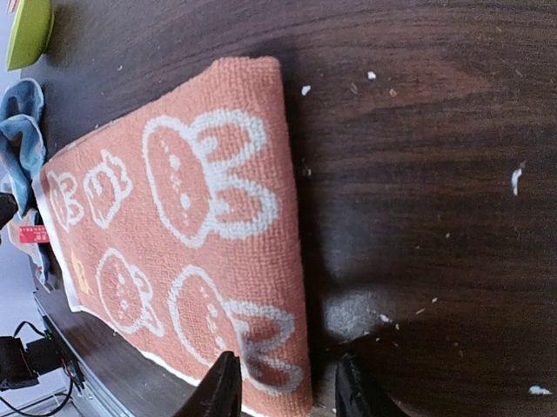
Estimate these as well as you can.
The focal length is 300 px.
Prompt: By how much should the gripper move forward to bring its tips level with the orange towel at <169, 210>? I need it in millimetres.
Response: In the pointing direction, the distance still to close between the jaws and the orange towel at <169, 210> is 38 millimetres.

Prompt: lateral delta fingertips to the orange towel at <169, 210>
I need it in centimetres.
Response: With respect to the gripper tips, the lateral displacement of the orange towel at <169, 210> is 4.7 centimetres to the left.

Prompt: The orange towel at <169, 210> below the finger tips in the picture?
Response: No.

